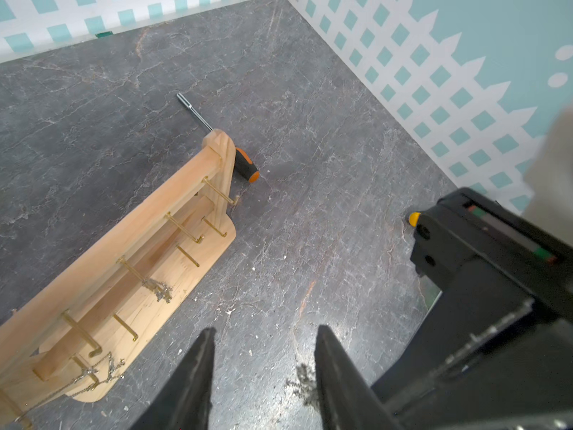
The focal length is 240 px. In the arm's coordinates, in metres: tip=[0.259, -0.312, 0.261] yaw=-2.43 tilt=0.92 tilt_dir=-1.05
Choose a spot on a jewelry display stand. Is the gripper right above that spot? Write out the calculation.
Jewelry display stand: at (126, 257)
Spot straight below the gripper: (219, 331)
Gap right in the picture ≈ -0.079 m
Gap up in the picture ≈ 0.045 m
Picture right, in the arm's axes = (cos(yaw), sin(yaw)) = (cos(-2.43), sin(-2.43)) = (-0.757, -0.653)
Picture up, in the arm's axes = (-sin(yaw), cos(yaw)) = (0.653, -0.757)
Move = gap right × picture right + gap up × picture up = -0.079 × (-0.757, -0.653) + 0.045 × (0.653, -0.757) = (0.089, 0.018) m
New position = tip + move = (0.259, -0.312) + (0.089, 0.018) = (0.348, -0.294) m
Distance to move = √(0.089² + 0.018²) = 0.091 m
Lined up (within 0.02 m)? 0.091 ≥ 0.02, so no
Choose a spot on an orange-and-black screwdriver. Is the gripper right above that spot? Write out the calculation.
Orange-and-black screwdriver: at (245, 167)
Spot straight below the gripper: (219, 331)
Gap right in the picture ≈ 0.022 m
Gap up in the picture ≈ 0.219 m
Picture right, in the arm's axes = (cos(yaw), sin(yaw)) = (cos(-2.43), sin(-2.43)) = (-0.757, -0.653)
Picture up, in the arm's axes = (-sin(yaw), cos(yaw)) = (0.653, -0.757)
Move = gap right × picture right + gap up × picture up = 0.022 × (-0.757, -0.653) + 0.219 × (0.653, -0.757) = (0.126, -0.180) m
New position = tip + move = (0.259, -0.312) + (0.126, -0.180) = (0.385, -0.492) m
Distance to move = √(0.126² + (-0.180)²) = 0.220 m
Lined up (within 0.02 m)? 0.220 ≥ 0.02, so no
